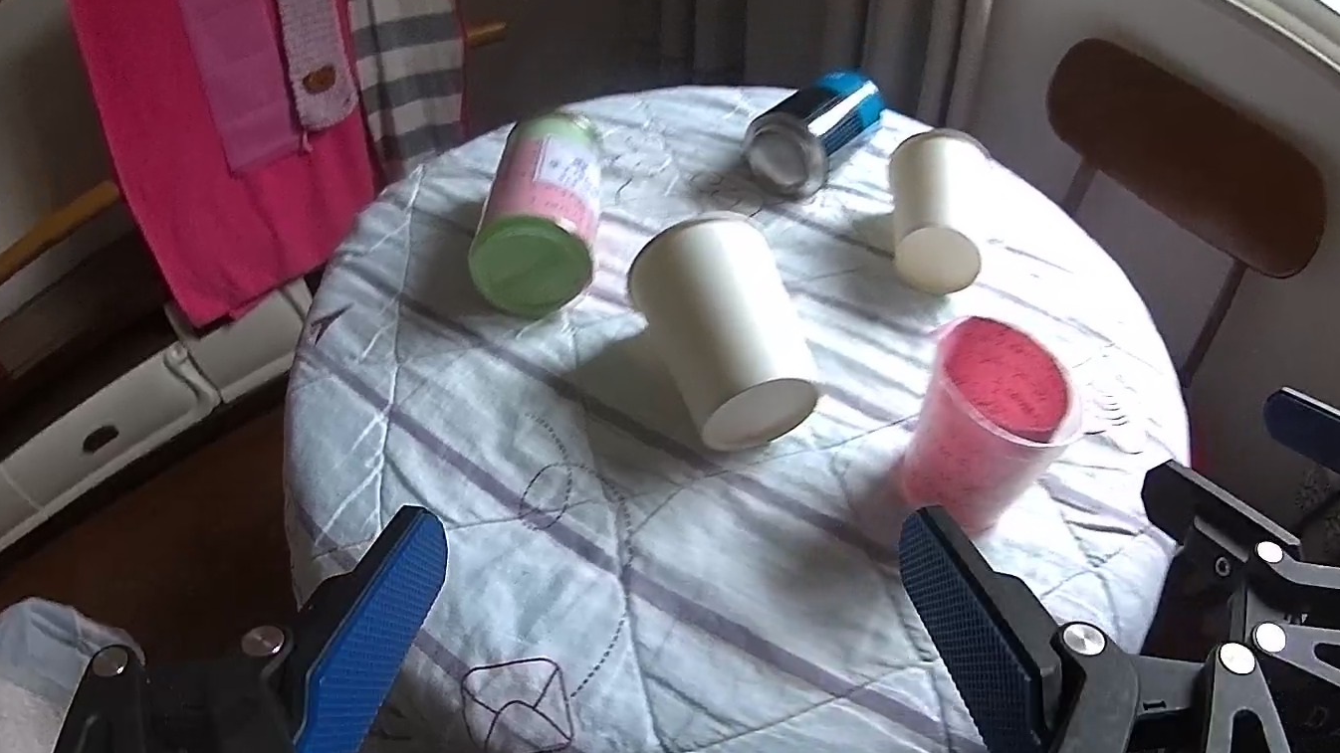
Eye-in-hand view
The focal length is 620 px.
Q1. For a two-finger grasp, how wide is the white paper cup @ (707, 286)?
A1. Around 0.060m

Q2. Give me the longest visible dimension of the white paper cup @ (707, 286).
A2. Around 0.102m

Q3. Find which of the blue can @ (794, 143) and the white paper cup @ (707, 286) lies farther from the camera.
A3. The blue can

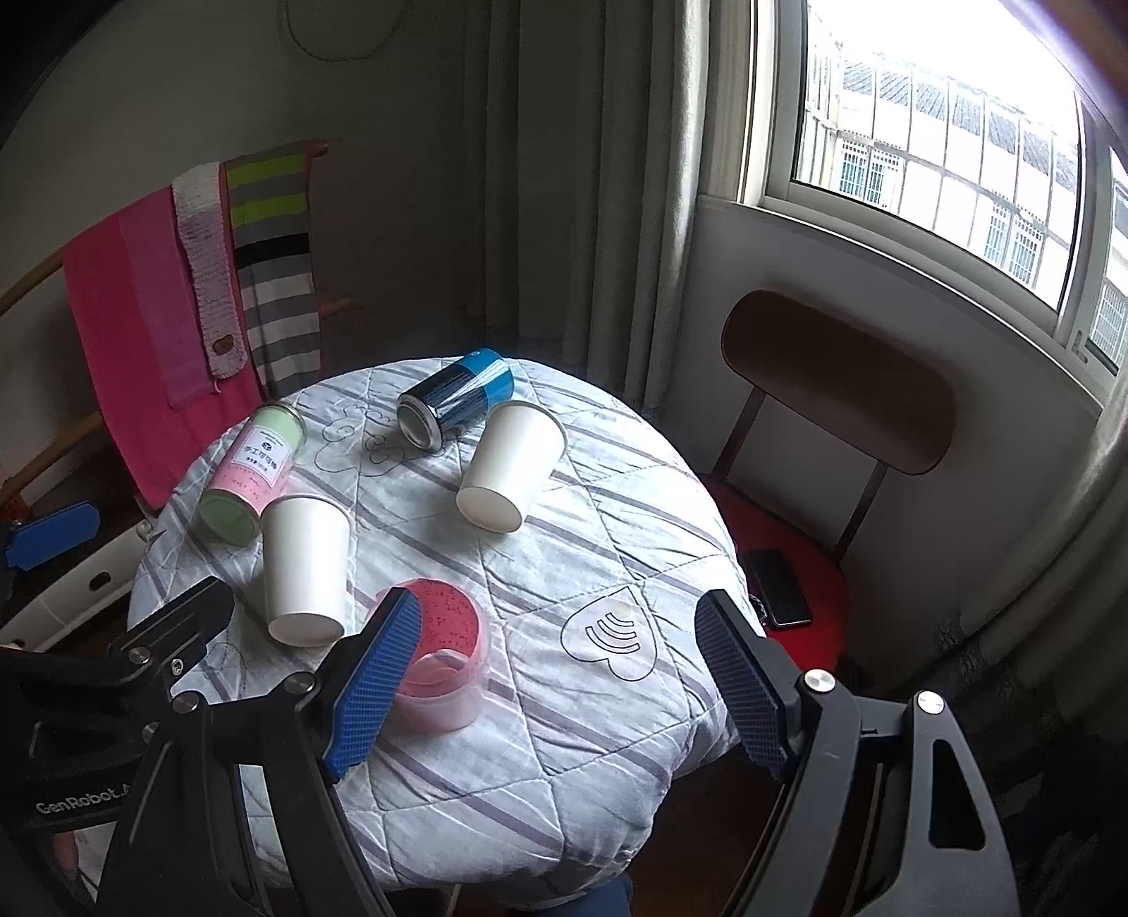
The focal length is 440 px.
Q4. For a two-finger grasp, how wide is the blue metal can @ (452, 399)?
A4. Around 0.059m

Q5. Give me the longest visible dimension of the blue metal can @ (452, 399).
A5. Around 0.122m

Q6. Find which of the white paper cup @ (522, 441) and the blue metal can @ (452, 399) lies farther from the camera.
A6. The blue metal can

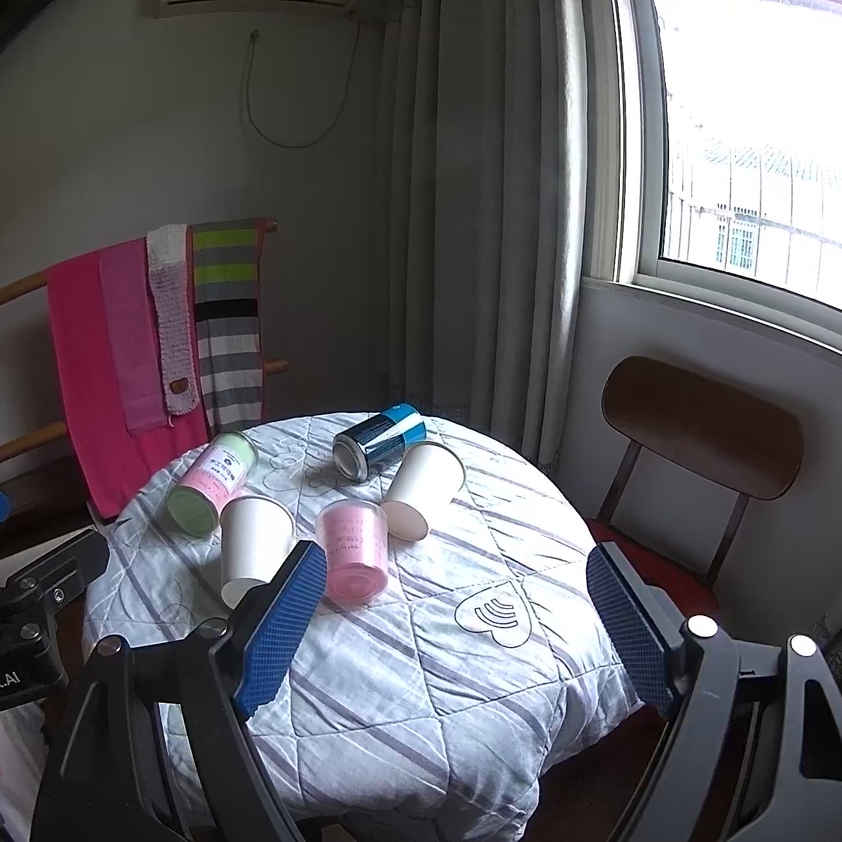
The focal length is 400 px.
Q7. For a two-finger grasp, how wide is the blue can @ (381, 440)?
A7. Around 0.058m

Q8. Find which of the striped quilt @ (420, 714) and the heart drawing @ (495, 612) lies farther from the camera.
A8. The heart drawing

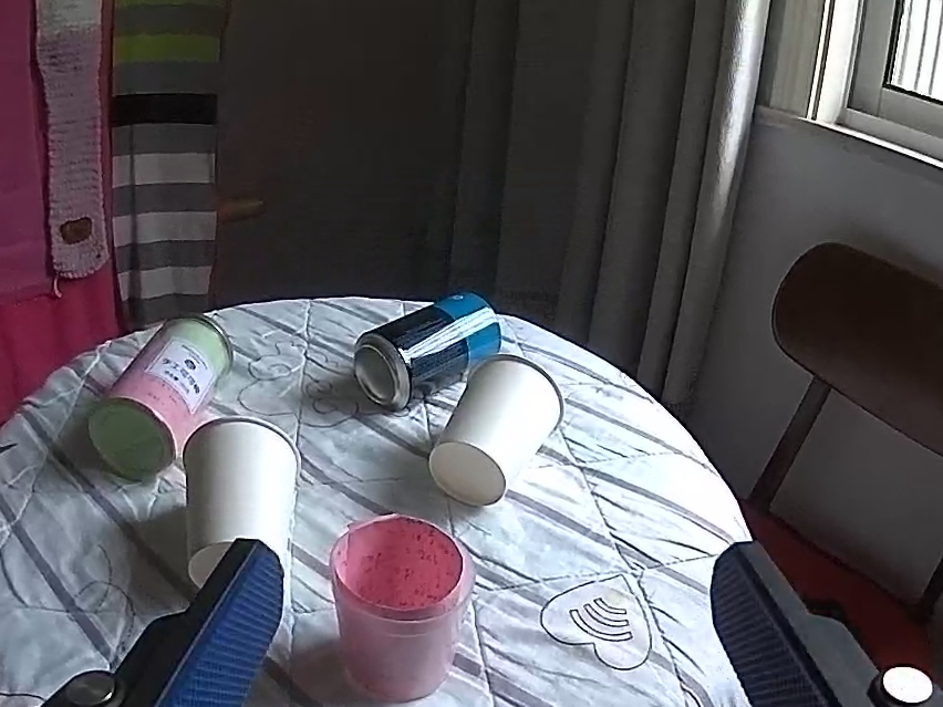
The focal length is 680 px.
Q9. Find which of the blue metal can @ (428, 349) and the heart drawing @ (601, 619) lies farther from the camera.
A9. The blue metal can

